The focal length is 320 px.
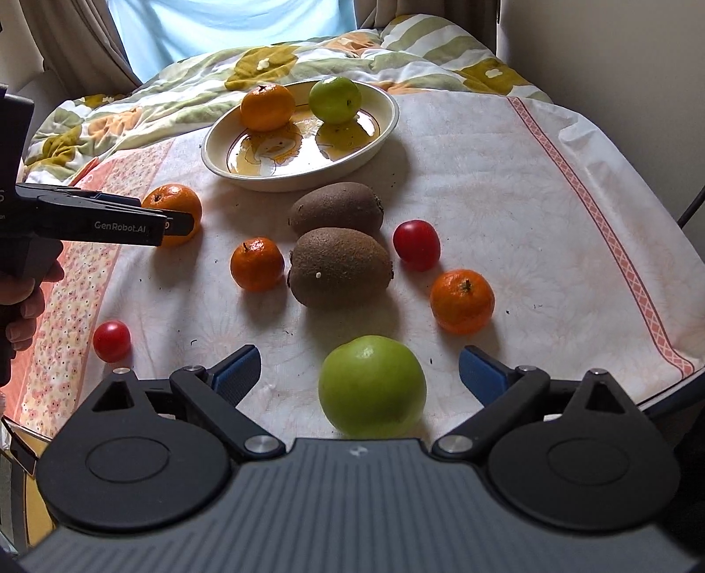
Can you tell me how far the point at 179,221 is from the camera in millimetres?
213

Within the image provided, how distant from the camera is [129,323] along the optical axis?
0.219 metres

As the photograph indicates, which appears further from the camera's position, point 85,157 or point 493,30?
point 493,30

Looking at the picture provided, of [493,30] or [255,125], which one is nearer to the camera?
[255,125]

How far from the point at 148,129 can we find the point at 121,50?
875 millimetres

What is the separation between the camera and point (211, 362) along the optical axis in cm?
19.7

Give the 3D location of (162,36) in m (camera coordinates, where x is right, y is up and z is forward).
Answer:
(-0.951, 1.152, 1.089)

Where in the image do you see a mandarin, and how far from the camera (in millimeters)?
[257, 263], 206 millimeters

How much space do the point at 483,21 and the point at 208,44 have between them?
49.77 inches

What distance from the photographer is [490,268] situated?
219 mm

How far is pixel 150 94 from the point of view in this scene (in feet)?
3.290

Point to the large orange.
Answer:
(176, 207)

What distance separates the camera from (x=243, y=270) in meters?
0.207

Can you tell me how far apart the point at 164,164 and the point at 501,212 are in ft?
1.260

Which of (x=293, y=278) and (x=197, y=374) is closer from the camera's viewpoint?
(x=197, y=374)

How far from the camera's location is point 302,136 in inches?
12.80

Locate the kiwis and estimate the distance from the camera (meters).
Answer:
(340,267), 0.185 meters

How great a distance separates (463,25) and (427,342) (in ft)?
4.795

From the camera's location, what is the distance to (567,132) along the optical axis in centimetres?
30.0

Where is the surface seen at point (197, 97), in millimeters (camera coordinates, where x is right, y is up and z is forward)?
(-500, 545, 844)

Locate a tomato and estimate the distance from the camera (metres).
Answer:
(417, 245), 0.210 metres
